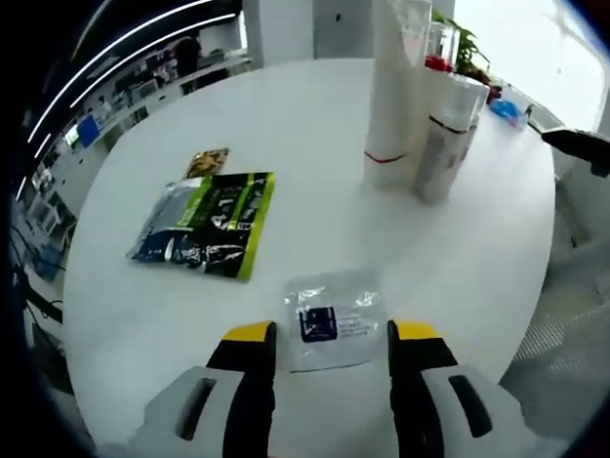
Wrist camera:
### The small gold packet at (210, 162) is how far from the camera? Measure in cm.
Approx. 24.5cm

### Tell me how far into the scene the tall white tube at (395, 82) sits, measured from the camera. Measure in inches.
Approx. 4.1in

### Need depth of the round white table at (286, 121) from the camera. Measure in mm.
Approx. 295mm

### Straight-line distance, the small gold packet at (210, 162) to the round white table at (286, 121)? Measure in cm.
Approx. 13.5cm

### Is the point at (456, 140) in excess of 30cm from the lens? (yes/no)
No

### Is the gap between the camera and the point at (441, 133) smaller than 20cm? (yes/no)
Yes

